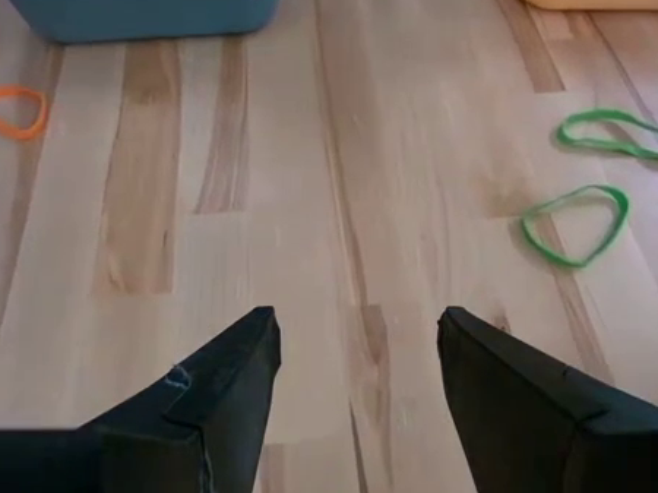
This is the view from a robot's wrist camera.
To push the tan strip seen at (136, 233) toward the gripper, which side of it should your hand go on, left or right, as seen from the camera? left
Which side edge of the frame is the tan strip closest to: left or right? left
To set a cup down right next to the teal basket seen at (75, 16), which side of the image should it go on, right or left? left
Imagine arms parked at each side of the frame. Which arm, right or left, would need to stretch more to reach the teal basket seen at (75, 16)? right
